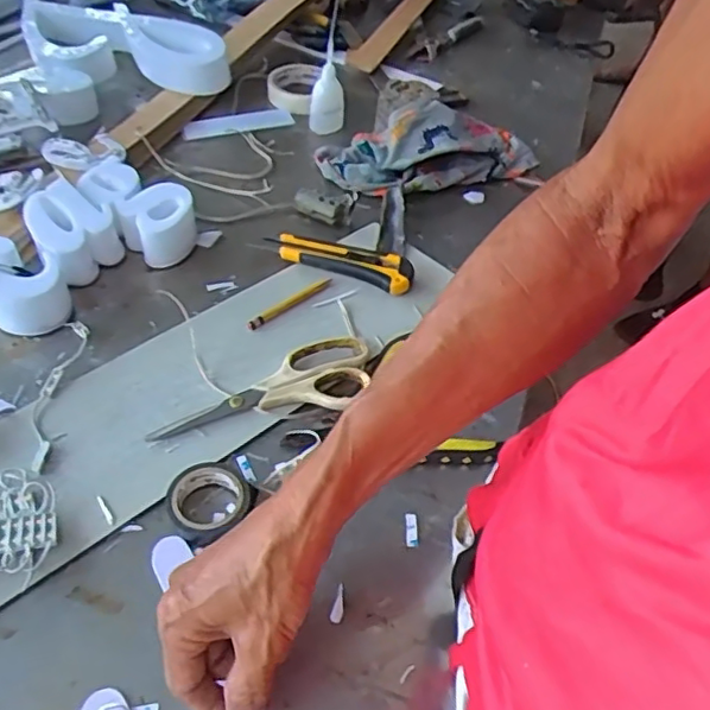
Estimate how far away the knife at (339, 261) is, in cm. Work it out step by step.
Edges: (265, 238), (412, 285)
Physical size across the line of sight ≈ 14.9 cm
Size in the image = √((412 - 265)² + (285 - 238)²) = 154 px
Focal length ≈ 680 px
Depth = focal length · physical size / size in the image = 680 · 14.9 / 154 = 65.8 cm
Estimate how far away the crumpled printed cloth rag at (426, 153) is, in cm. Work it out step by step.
Edges: (317, 167), (514, 134)
Physical size across the line of sight ≈ 22.9 cm
Size in the image = √((514 - 317)² + (167 - 134)²) = 200 px
Depth = focal length · physical size / size in the image = 680 · 22.9 / 200 = 77.9 cm
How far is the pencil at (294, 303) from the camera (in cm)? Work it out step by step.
Edges: (247, 328), (330, 279)
Physical size across the line of sight ≈ 8.8 cm
Size in the image = √((330 - 247)² + (328 - 279)²) = 96 px
Depth = focal length · physical size / size in the image = 680 · 8.8 / 96 = 62.3 cm
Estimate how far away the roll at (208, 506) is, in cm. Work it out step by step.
Edges: (175, 525), (238, 472)
Physical size across the line of sight ≈ 5.8 cm
Size in the image = √((238 - 175)² + (525 - 472)²) = 82 px
Depth = focal length · physical size / size in the image = 680 · 5.8 / 82 = 48.1 cm
